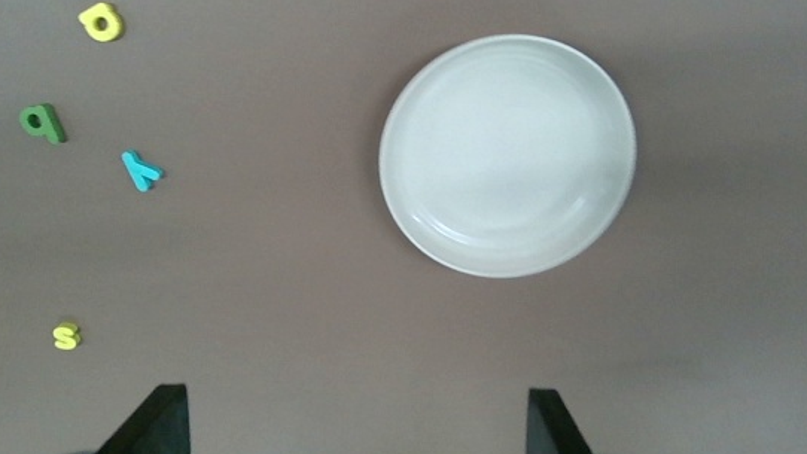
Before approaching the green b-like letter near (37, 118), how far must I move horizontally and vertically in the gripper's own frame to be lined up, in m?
Left: 0.280 m; up: 0.084 m.
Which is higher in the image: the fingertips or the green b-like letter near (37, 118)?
The green b-like letter near (37, 118).
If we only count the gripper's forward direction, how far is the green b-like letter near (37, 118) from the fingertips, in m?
0.313 m.
